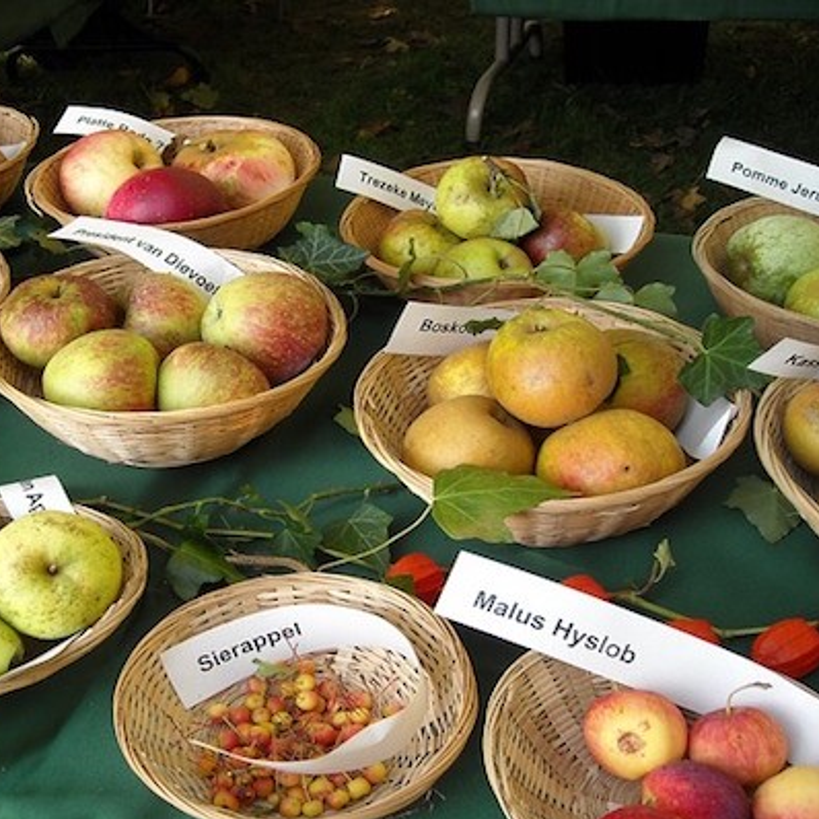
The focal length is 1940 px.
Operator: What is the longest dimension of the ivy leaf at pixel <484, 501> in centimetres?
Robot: It's about 7.3 centimeters long.
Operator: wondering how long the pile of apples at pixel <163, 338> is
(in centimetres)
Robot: Around 20.9 centimeters long.
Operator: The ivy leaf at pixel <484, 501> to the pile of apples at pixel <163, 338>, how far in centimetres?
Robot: Roughly 30.9 centimeters in a straight line.
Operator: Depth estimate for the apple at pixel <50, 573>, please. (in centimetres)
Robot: Depth: 108.1 centimeters.
